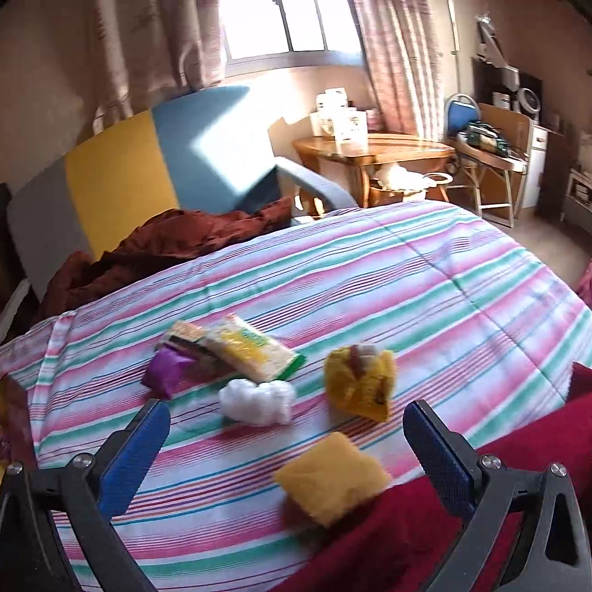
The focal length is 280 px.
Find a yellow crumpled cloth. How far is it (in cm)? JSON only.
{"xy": [359, 380], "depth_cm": 22.8}
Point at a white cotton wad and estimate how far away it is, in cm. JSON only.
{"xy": [256, 400], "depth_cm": 23.8}
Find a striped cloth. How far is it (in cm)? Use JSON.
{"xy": [379, 283], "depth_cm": 37.3}
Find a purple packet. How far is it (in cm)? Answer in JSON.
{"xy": [164, 370], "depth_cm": 28.8}
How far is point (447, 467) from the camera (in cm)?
6.9
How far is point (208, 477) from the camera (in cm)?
22.1
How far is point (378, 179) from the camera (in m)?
0.95
